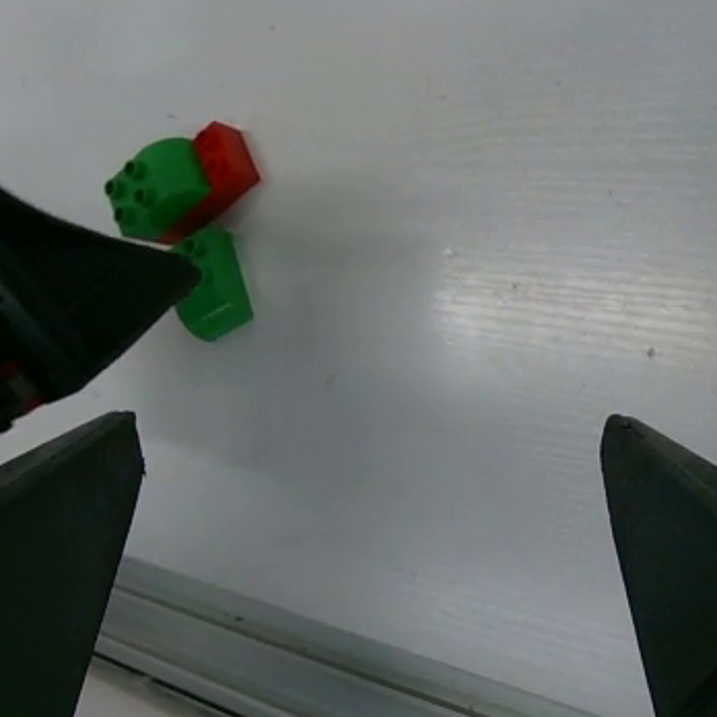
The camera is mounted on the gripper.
Q1. Does the green brick at (x=159, y=186) span less than 2.7 in in width? Reply YES or NO.
A1. YES

Q2. The red lego at (x=223, y=151) needs to end up where the green brick at (x=159, y=186) is; how far left/right, up/down and forward/back should it go by the camera's axes?
A2. left by 1.2 in, down by 0.7 in, back by 0.2 in

